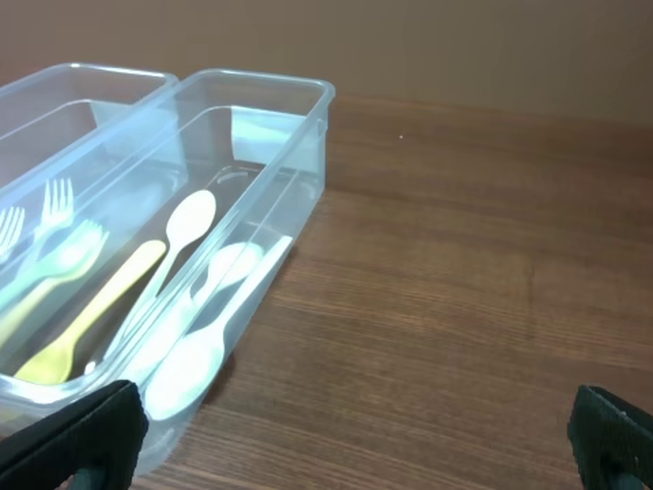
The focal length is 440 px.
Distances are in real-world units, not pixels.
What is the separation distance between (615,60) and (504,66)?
0.125m

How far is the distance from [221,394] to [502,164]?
0.360 meters

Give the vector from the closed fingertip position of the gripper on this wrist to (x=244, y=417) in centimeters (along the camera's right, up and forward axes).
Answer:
(-5.3, -6.3, 15.9)

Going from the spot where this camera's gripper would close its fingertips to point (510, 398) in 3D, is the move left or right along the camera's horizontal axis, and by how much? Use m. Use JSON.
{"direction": "right", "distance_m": 0.104}

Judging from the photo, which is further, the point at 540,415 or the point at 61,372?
the point at 61,372

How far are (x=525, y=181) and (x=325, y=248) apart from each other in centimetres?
22.2

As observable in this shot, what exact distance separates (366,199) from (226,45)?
0.342 meters

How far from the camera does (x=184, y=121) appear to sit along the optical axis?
0.394m

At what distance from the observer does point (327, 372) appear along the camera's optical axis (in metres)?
0.274

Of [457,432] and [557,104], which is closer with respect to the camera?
[457,432]

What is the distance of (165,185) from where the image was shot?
404mm

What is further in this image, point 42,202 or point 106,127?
point 106,127

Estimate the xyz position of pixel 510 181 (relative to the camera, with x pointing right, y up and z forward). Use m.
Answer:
(0.185, 0.063, 0.430)

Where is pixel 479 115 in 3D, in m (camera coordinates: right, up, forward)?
(0.194, 0.164, 0.545)

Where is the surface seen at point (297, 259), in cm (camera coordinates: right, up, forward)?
(-2.2, -1.1, 35.0)

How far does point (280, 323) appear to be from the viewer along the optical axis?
30.4 centimetres

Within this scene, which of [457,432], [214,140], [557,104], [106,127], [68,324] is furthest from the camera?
[557,104]

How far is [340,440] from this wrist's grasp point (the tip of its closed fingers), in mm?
164

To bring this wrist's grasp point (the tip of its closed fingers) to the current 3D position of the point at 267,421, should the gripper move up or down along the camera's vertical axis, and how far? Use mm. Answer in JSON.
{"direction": "down", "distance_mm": 65}

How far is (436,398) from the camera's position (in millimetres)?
259

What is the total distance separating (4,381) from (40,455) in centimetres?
14.3

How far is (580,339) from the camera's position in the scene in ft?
0.941

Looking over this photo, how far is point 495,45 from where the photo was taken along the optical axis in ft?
1.682

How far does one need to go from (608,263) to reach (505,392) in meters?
0.164

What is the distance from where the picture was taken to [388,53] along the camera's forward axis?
0.552 m

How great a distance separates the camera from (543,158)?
0.464 metres

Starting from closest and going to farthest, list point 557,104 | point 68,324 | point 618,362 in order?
point 618,362 < point 68,324 < point 557,104
